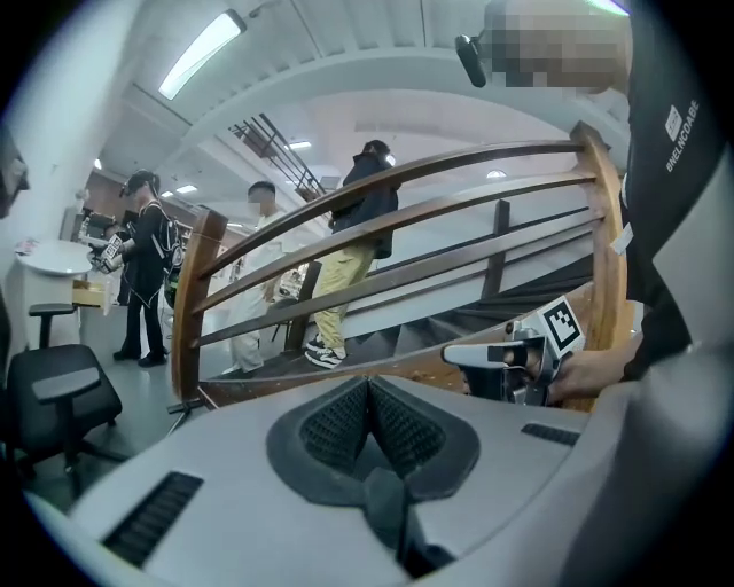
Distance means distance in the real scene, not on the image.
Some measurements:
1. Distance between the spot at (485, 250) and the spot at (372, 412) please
57.3cm
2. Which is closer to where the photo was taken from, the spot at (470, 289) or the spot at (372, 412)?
The spot at (372, 412)
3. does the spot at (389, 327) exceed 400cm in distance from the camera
No
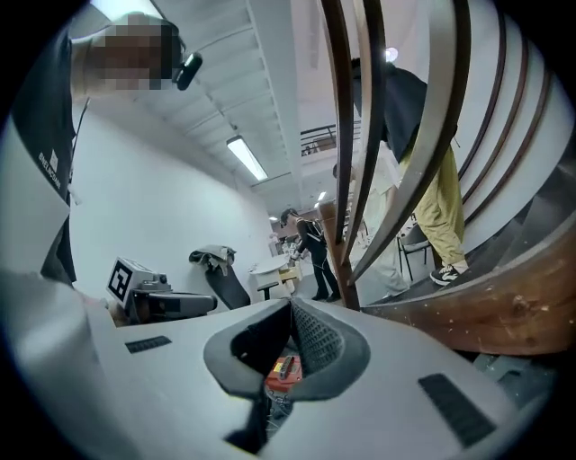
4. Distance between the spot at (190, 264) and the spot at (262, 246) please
200.7cm
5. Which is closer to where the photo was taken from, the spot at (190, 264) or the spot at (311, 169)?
The spot at (190, 264)
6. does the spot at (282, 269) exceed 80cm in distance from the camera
Yes
